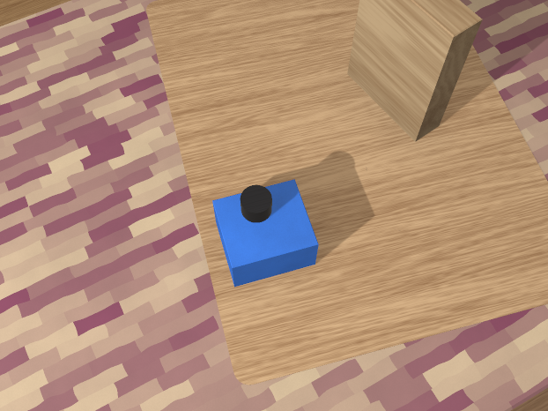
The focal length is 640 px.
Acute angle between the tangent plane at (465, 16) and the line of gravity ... 90 deg
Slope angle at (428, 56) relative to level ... 90 deg
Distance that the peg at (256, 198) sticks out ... 0.6 inches
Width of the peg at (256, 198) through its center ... 0.9 inches
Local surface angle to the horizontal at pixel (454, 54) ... 90 deg
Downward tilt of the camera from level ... 62 deg
